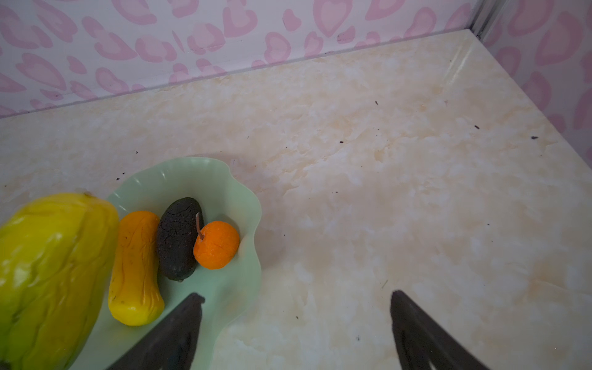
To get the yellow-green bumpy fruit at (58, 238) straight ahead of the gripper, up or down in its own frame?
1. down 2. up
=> 2.
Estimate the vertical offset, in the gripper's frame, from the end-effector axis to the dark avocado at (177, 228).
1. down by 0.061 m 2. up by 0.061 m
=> 1.
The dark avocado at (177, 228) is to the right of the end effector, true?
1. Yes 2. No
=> 2.
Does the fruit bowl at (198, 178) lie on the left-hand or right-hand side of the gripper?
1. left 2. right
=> 1.
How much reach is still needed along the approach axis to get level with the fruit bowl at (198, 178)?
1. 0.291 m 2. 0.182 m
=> 2.
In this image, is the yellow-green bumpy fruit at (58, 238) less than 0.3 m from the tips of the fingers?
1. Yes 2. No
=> 1.
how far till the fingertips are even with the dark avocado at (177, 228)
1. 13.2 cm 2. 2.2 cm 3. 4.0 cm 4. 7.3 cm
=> 1.
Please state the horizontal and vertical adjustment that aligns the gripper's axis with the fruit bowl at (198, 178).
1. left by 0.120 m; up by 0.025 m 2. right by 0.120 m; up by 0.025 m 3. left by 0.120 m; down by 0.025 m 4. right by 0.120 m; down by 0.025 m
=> 3.
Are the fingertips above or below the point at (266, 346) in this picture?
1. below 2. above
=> 2.
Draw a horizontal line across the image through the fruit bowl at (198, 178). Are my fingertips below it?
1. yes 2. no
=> 1.
